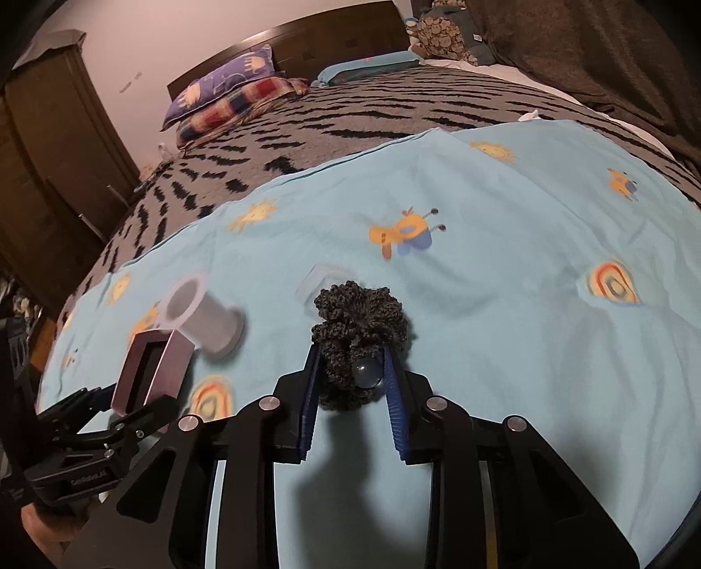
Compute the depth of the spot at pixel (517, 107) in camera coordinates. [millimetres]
Somewhere near 360 millimetres.

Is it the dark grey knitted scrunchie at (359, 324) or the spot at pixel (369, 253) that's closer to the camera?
Should be the dark grey knitted scrunchie at (359, 324).

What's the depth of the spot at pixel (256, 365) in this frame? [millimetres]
Somewhere near 155 millimetres.

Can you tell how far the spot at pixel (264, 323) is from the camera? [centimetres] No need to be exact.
17 centimetres or so.

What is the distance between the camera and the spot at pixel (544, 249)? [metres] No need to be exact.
Its depth is about 0.14 metres.

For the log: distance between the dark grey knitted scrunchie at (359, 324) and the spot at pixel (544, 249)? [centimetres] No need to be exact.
Around 13 centimetres.

